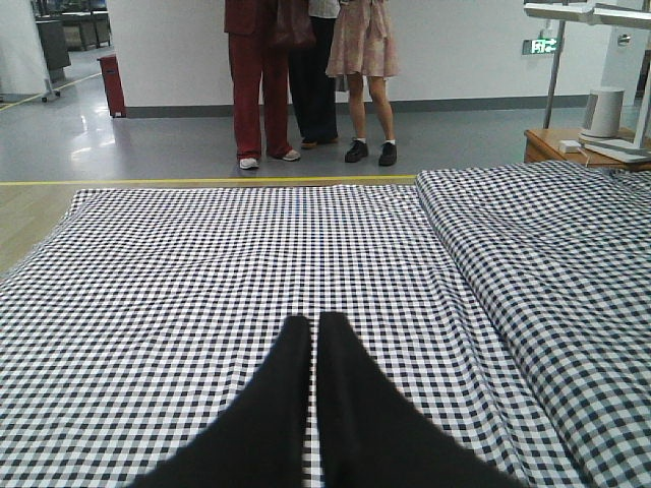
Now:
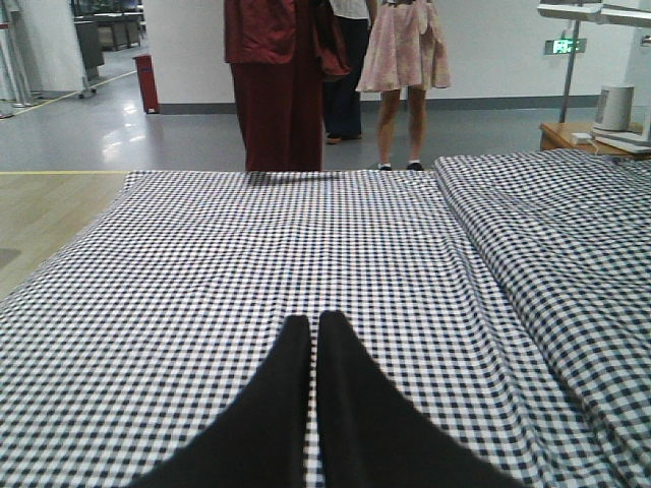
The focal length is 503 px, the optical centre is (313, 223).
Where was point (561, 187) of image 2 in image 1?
[558, 207]
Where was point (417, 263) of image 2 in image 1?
[402, 303]
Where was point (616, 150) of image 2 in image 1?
[608, 160]
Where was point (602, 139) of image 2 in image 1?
[592, 147]
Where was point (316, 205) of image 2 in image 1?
[287, 229]
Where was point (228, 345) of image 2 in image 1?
[172, 426]
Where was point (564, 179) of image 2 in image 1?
[560, 197]
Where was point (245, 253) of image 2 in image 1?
[202, 293]
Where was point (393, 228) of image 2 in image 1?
[373, 256]
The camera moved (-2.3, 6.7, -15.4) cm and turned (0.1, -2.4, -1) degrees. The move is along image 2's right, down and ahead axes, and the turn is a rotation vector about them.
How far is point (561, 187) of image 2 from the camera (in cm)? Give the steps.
Same point in image 1: (558, 207)
Lens distortion: small
With the camera's turn undone = (558, 207) rotated by (-0.1, 2.4, 1) degrees = (585, 212)
Shift in y = 212 − 187 = 25 px
Pixels from centre = 212 − 223 = -11 px
Depth = (focal length × move down − pixels from centre × move ahead) ÷ shift = (503 × 6.7 − (-11) × (-15.4)) ÷ 25 = (3370.1 − 169.4) ÷ 25 = 3200.7 ÷ 25 = 128.0 cm
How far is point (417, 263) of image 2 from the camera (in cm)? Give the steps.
Same point in image 1: (402, 303)
Lens distortion: small
With the camera's turn undone = (402, 303) rotated by (-0.1, 2.4, 1) degrees = (422, 306)
Shift in y = 306 − 263 = 43 px
Pixels from centre = 306 − 223 = 83 px
Depth = (focal length × move down − pixels from centre × move ahead) ÷ shift = (503 × 6.7 − 83 × (-15.4)) ÷ 43 = (3370.1 − (-1278.2)) ÷ 43 = 4648.3 ÷ 43 = 108.1 cm
